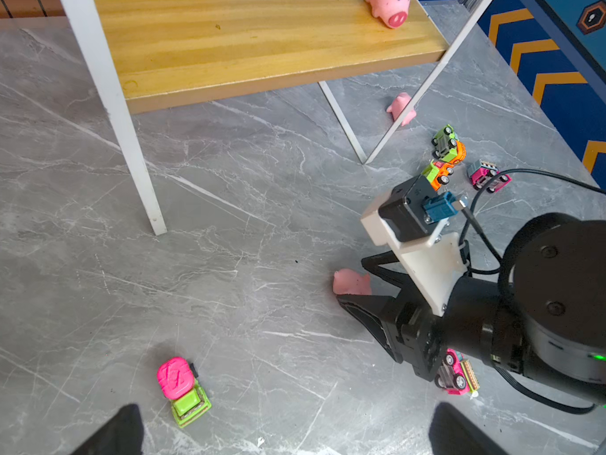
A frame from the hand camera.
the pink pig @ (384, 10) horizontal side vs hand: Right.
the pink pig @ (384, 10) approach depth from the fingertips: 9.6 in.
